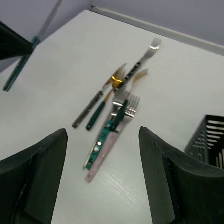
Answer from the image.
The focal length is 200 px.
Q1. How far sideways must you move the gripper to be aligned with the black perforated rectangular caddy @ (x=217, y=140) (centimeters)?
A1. 16.7 centimeters right

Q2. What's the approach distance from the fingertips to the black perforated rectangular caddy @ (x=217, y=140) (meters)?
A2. 0.066 meters

